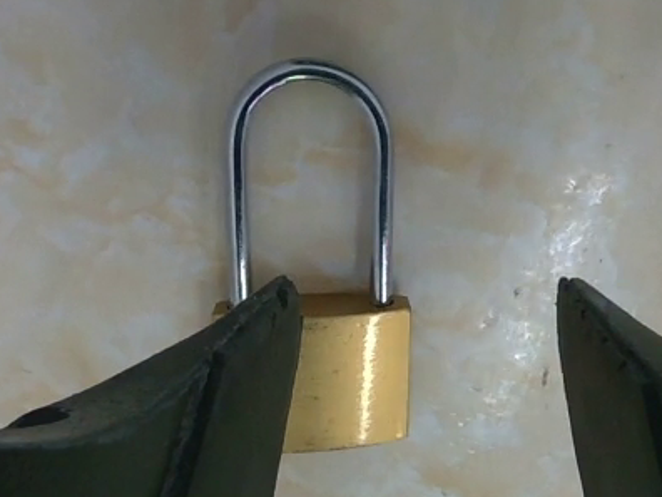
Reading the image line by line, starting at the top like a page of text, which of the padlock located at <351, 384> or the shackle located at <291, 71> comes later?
the padlock
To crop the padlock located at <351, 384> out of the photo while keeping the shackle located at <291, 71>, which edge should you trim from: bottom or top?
bottom
